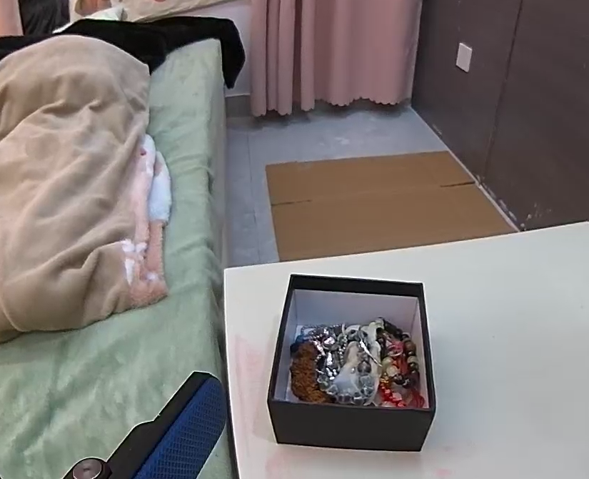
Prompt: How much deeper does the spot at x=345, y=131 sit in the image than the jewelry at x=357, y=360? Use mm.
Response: 1408 mm

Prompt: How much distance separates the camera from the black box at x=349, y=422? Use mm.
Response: 261 mm

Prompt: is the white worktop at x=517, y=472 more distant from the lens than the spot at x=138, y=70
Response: nope

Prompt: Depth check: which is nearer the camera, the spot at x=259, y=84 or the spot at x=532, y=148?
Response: the spot at x=532, y=148

